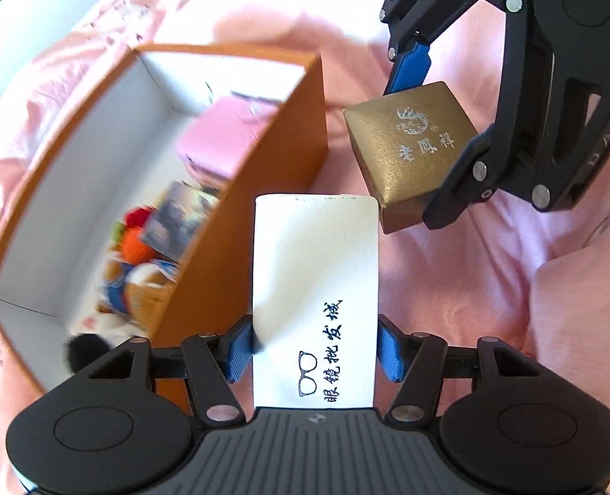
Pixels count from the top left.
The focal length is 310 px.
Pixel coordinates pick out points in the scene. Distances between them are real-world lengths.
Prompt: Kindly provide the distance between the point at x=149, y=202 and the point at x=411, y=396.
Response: Somewhere around 30.5cm.

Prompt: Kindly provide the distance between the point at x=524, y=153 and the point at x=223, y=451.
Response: Somewhere around 12.8cm.

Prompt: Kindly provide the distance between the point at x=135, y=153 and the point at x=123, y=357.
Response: Somewhere around 32.1cm.

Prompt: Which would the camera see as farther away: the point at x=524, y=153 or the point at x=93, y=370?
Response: The point at x=524, y=153 lies farther out.

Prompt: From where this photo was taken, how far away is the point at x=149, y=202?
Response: About 29.5cm from the camera.

